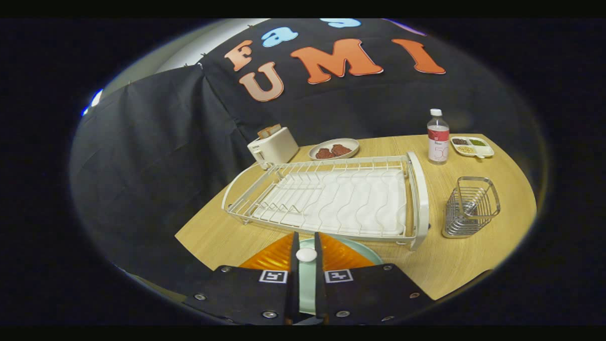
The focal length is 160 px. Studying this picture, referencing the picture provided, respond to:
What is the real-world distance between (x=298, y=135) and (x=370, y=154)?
431 mm

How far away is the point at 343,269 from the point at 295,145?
2.287 feet

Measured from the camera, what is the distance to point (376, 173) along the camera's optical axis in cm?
40.4

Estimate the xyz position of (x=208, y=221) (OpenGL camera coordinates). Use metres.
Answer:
(-0.333, -0.202, -0.482)

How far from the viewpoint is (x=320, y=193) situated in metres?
0.417

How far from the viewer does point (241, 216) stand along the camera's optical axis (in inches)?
14.80

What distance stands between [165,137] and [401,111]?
1.237m

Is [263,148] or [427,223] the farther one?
[263,148]

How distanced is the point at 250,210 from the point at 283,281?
1.359 feet

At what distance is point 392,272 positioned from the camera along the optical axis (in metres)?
0.060

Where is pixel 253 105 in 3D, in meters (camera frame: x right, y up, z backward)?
(-0.276, 0.424, -0.828)

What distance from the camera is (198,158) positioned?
35.83 inches

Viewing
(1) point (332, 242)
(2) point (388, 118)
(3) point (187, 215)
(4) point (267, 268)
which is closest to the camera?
(4) point (267, 268)

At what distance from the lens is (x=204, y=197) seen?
3.088 ft

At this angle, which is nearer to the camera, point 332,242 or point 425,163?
point 332,242

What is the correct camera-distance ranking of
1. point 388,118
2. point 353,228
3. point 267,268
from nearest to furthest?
1. point 267,268
2. point 353,228
3. point 388,118

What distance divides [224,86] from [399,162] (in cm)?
102.8

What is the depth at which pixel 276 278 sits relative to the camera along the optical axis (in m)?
0.063

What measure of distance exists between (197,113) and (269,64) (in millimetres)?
600

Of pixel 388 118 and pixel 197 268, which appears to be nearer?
pixel 388 118

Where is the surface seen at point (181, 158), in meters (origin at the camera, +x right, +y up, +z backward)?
(-0.755, 0.096, -0.817)

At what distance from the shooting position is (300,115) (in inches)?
29.75

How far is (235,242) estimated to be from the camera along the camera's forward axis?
350mm
